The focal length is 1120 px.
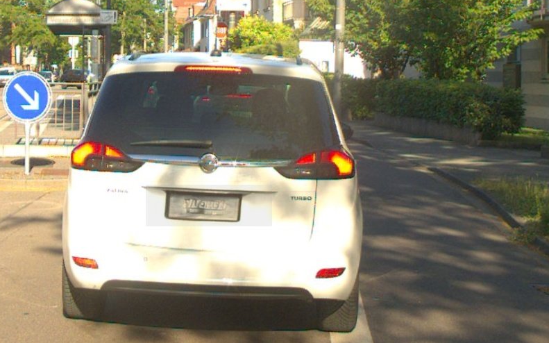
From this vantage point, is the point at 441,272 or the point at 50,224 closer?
the point at 441,272

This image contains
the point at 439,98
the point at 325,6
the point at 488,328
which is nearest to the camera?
the point at 488,328

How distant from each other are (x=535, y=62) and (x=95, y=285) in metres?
26.7

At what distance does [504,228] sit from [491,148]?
429 inches

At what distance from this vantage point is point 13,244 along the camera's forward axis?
983 cm

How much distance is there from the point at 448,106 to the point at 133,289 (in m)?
19.9

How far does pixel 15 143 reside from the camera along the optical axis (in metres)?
17.6

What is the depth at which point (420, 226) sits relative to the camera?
1211cm

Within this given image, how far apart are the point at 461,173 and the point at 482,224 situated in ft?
17.2

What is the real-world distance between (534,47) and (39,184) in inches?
793

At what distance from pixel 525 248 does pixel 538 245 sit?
1.10 feet

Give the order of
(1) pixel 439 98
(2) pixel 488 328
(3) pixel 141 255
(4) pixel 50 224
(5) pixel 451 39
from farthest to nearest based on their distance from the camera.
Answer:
(5) pixel 451 39
(1) pixel 439 98
(4) pixel 50 224
(2) pixel 488 328
(3) pixel 141 255

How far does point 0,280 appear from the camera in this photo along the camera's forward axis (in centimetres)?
808

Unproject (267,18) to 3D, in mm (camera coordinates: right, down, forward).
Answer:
(-421, -8964, 68968)

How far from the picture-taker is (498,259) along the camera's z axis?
10.3 metres

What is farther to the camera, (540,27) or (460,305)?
(540,27)

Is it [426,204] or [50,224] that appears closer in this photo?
[50,224]

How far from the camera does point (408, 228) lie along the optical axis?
39.4 feet

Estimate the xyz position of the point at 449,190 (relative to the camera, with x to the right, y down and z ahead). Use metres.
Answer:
(2.37, 0.24, 15.73)

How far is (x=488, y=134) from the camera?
2411 cm

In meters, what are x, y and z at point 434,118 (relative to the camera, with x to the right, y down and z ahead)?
(3.73, -1.20, 26.77)

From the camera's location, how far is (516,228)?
39.3 feet

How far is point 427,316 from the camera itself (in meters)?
7.65
